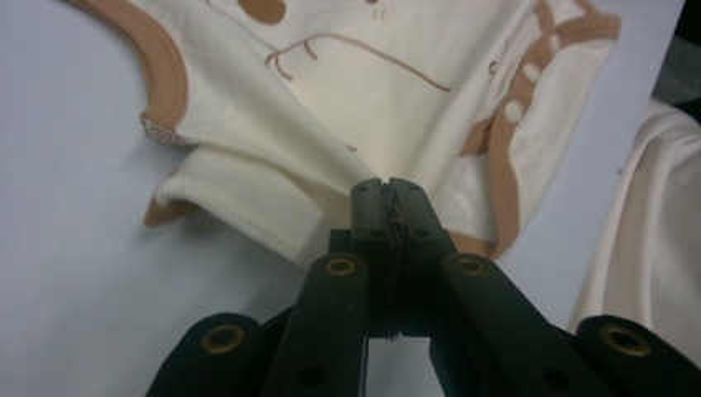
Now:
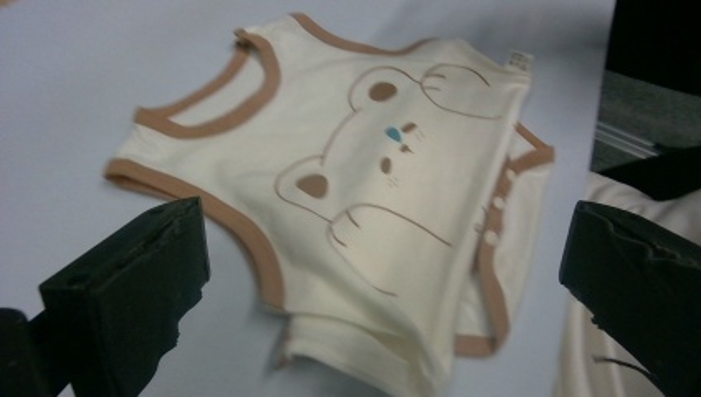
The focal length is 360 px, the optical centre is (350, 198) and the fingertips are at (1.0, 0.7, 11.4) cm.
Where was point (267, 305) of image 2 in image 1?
[149, 121]
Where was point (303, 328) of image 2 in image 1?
[197, 163]
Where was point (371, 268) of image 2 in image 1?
[324, 113]
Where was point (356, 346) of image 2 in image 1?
[276, 200]
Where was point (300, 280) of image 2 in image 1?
[213, 103]
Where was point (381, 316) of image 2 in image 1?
[324, 162]
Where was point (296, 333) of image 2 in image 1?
[184, 168]
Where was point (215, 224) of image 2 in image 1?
[106, 26]
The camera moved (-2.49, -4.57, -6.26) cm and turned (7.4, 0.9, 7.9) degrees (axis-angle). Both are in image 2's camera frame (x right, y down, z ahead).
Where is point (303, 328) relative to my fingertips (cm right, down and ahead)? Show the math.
Same point in image 1: (197, 163)
Lens distortion: small
Corrected for the turn = (197, 163) rotated by (-7.4, -0.9, -7.9) degrees = (190, 231)
Parallax in x = 190 − 303 = -113 px
Pixels from centre = 190 − 350 = -160 px
Depth = (focal length × move right − pixels from centre × move ahead) / parallax = (360 × (-2.49) − (-160) × (-6.26)) / (-113) = (-896.4 − 1001.6) / (-113) = -1898 / (-113) = 16.8 cm
Right of the camera = (x − centre x) × depth / focal length = (303 − 350) × 16.8 / 360 = -2.2 cm
Down from the camera = (y − centre y) × depth / focal length = (328 − 198) × 16.8 / 360 = 6.1 cm
From the fingertips = (right, down, depth) − fingertips = (-2.2, 6.1, 16.8) − (1.0, 0.7, 11.4) = (-3.2, 5.4, 5.4) cm
Is that point where the fingertips would close? no
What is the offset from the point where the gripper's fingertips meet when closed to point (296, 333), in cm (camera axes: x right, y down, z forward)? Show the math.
Same point in image 1: (184, 168)
Lens distortion: small
Corrected for the turn = (184, 168) rotated by (-7.4, -0.9, -7.9) degrees = (177, 238)
Parallax in x = 177 − 296 = -119 px
Pixels from centre = 177 − 350 = -173 px
Depth = (focal length × move right − pixels from centre × move ahead) / parallax = (360 × (-2.49) − (-173) × (-6.26)) / (-119) = (-896.4 − 1082.98) / (-119) = -1979.38 / (-119) = 16.6 cm
Right of the camera = (x − centre x) × depth / focal length = (296 − 350) × 16.6 / 360 = -2.5 cm
Down from the camera = (y − centre y) × depth / focal length = (333 − 198) × 16.6 / 360 = 6.2 cm
From the fingertips = (right, down, depth) − fingertips = (-2.5, 6.2, 16.6) − (1.0, 0.7, 11.4) = (-3.5, 5.5, 5.2) cm
Is that point where the fingertips would close? no
